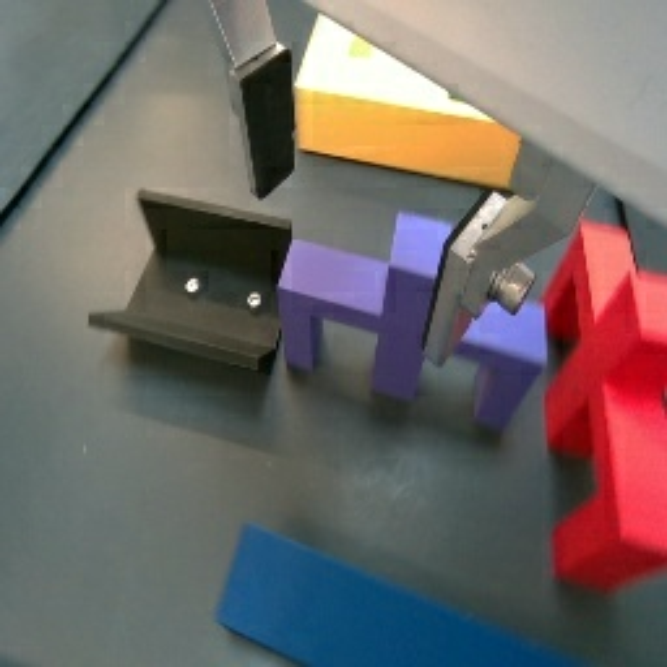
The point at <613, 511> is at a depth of 19.2 cm.
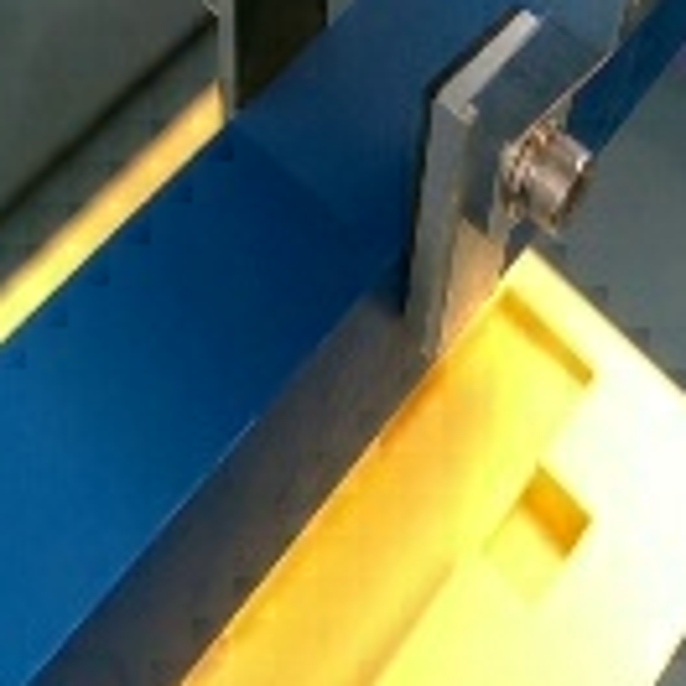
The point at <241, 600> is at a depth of 16.2 cm.
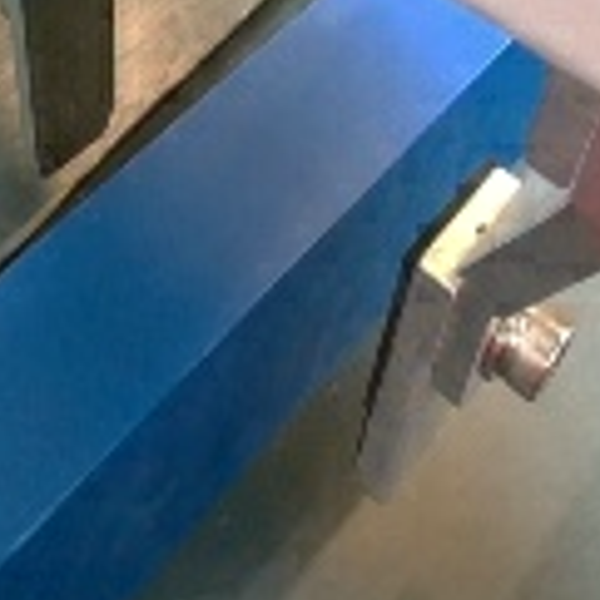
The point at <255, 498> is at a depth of 15.8 cm.
